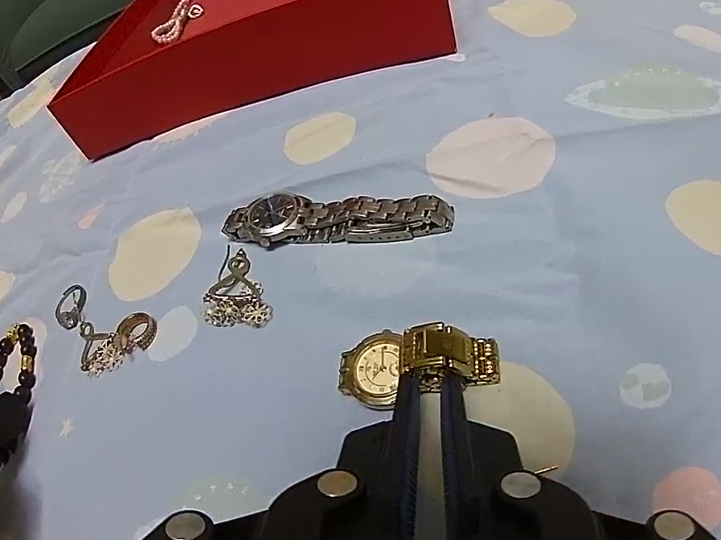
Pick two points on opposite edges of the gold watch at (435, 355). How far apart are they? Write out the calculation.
True size ≈ 2.8 cm
Edges: (400, 357), (498, 353)
Size in pixels = sqrt((498 - 400)^2 + (357 - 353)^2) = 98 px
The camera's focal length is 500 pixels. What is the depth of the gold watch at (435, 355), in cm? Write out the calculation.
Distance from the camera = focal length * true size / size in pixels = 500 * 2.8 / 98 = 14.3 cm
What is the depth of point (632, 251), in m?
0.15
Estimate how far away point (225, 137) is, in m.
0.23
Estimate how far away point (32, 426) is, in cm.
15.4
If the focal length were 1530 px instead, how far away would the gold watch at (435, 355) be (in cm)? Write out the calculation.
Distance from the camera = focal length * true size / size in pixels = 1530 * 2.8 / 98 = 43.7 cm
